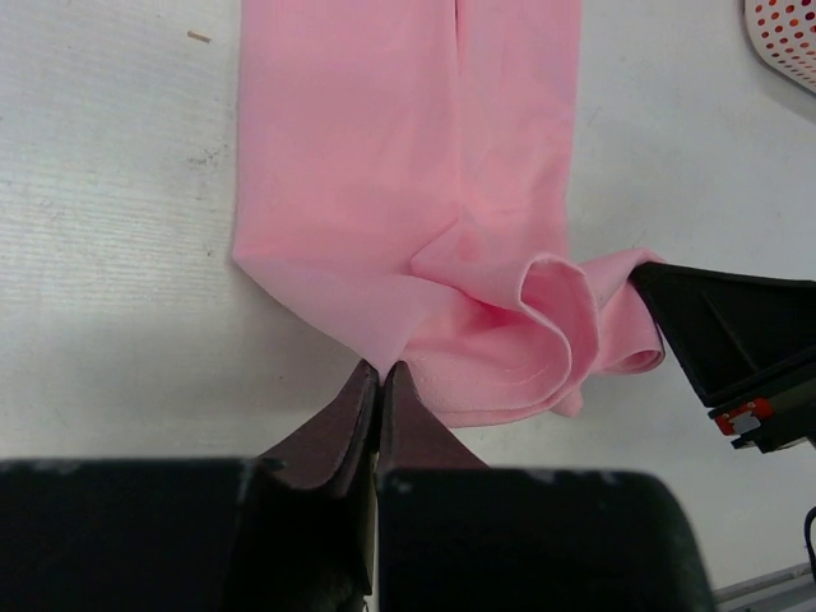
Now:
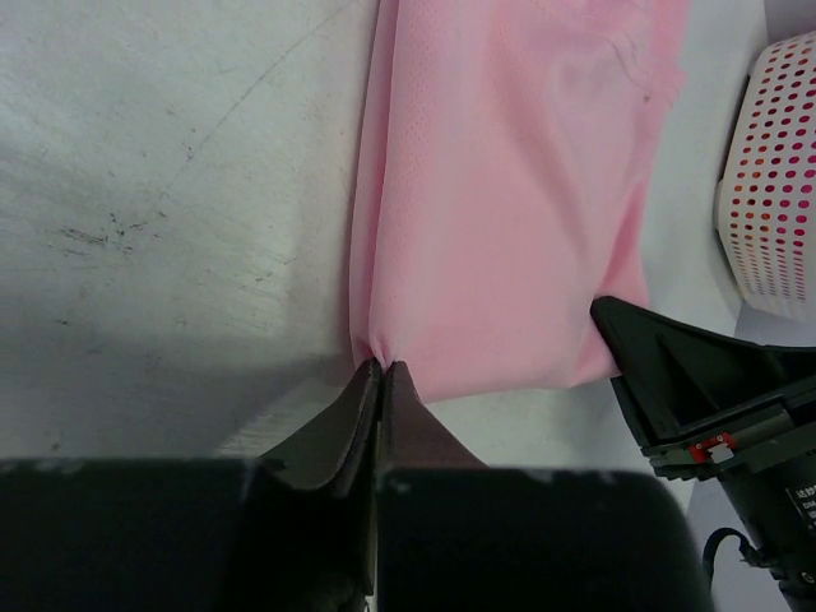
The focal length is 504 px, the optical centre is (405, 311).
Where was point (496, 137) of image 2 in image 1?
[413, 52]
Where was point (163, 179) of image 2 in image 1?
[222, 129]
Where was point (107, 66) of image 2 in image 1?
[187, 88]
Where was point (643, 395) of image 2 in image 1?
moved
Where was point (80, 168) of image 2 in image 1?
[187, 132]
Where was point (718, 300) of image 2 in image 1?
[805, 127]
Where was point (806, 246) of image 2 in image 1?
out of view
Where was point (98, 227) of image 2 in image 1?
[201, 155]
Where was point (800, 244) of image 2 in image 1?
out of view
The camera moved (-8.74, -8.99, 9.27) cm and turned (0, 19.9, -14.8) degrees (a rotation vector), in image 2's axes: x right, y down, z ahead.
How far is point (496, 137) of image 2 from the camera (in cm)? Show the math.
Match in image 1: (413, 52)
Lens distortion: small
Corrected for the turn = (413, 52) rotated by (0, -19.9, 14.8) degrees = (304, 31)
Disparity in x = 304 − 496 = -192 px
Pixels from centre = 304 − 405 = -101 px
Depth = (focal length × move right − pixels from centre × move ahead) / disparity = (504 × (-8.74) − (-101) × 9.27) / (-192) = (-4404.96 − (-936.27)) / (-192) = -3468.69 / (-192) = 18.1 cm
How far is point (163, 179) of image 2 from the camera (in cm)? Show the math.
Match in image 1: (222, 129)
Lens distortion: small
Corrected for the turn = (222, 129) rotated by (0, -19.9, 14.8) degrees = (57, 18)
Disparity in y = 18 − 179 = -161 px
Pixels from centre = 18 − 311 = -293 px
Depth = (focal length × move down − pixels from centre × move ahead) / disparity = (504 × (-8.99) − (-293) × 9.27) / (-161) = (-4530.96 − (-2716.11)) / (-161) = -1814.85 / (-161) = 11.3 cm
